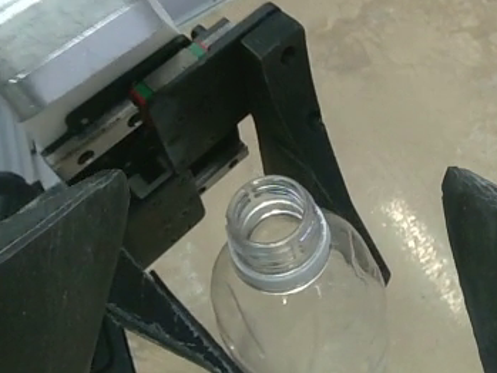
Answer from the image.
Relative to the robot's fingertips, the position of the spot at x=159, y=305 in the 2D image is lower.
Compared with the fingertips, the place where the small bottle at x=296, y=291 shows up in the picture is lower.
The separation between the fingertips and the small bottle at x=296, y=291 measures 4 cm.
